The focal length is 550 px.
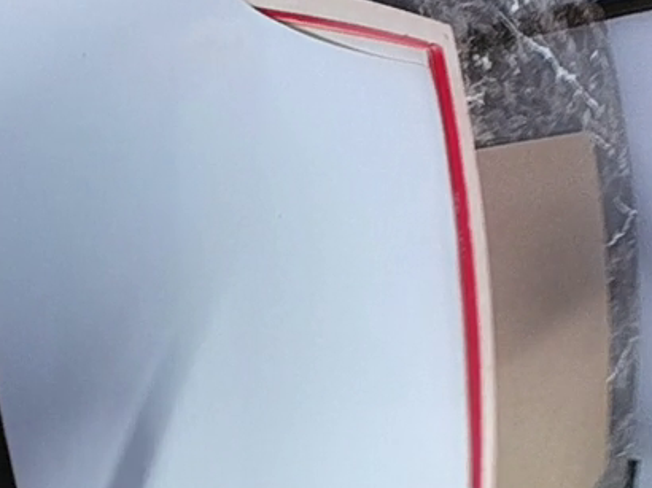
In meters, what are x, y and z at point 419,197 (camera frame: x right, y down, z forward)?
(0.050, -0.024, 0.287)

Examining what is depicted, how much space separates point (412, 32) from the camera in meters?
0.28

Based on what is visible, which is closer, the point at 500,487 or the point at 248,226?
the point at 248,226

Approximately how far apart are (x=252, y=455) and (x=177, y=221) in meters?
0.10

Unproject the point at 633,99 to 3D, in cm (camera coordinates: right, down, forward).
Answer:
(48.1, -22.6, 74.1)

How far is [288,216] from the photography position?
0.733 feet

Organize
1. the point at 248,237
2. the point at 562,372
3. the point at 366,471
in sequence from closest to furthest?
the point at 248,237 → the point at 366,471 → the point at 562,372

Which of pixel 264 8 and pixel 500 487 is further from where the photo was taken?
pixel 500 487

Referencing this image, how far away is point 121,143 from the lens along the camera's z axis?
17.2 centimetres

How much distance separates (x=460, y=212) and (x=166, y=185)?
182mm

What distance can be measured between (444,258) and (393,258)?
4.6 centimetres

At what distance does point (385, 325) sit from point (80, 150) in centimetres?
16.5

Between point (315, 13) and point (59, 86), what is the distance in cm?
11.9

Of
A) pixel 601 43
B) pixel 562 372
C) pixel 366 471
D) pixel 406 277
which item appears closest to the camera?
pixel 366 471

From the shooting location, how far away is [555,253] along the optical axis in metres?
0.44

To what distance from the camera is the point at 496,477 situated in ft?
1.20

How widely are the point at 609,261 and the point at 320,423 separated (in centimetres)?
49.3

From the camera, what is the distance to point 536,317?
1.344ft

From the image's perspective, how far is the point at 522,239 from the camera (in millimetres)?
391

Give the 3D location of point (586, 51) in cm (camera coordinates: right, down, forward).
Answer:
(31.7, -23.1, 58.4)

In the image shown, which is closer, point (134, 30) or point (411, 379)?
point (134, 30)

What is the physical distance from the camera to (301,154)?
0.754ft

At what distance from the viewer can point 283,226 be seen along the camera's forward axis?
221 millimetres
